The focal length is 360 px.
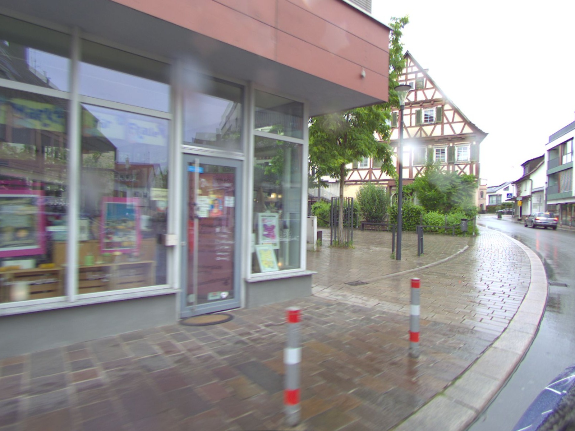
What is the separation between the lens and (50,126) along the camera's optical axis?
11.9ft

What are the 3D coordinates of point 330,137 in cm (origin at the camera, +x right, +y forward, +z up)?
(148, 1248, 263)

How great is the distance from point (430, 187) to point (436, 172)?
3.46 feet

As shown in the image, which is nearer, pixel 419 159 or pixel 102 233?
pixel 102 233

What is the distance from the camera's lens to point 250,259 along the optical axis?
5324 mm

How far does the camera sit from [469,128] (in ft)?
86.2

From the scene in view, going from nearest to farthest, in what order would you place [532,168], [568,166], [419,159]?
[419,159]
[568,166]
[532,168]

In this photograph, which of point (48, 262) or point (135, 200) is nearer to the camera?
point (48, 262)

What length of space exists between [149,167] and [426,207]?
23.1 metres

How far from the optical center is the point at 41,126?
3579 millimetres

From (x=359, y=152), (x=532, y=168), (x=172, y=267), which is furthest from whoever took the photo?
(x=532, y=168)

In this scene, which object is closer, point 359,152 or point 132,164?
point 132,164

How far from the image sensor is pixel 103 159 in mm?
4000

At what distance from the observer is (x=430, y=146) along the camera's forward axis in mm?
27633

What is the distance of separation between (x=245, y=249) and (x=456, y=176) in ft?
79.5

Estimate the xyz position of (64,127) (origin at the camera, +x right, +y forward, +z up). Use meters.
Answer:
(-2.41, 3.74, 0.91)

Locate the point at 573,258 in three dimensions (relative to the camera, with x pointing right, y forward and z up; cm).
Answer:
(925, 1204, -134)

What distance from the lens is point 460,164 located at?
87.7 ft

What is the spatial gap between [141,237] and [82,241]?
26.5 inches

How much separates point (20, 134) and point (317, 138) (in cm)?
856

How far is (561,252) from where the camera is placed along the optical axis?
1390cm

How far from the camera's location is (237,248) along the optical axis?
5.23 m

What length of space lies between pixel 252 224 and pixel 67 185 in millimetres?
2583
